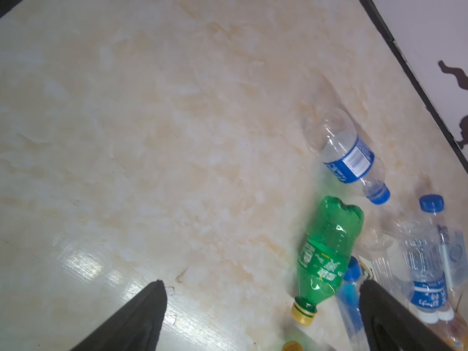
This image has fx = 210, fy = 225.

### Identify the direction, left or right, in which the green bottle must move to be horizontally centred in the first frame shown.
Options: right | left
left

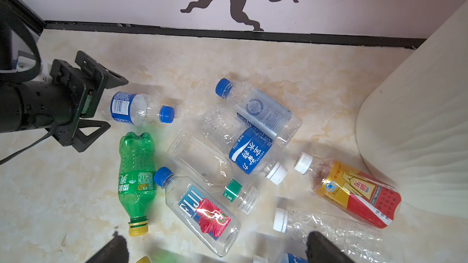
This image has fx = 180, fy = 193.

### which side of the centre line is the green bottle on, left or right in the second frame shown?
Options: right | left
left

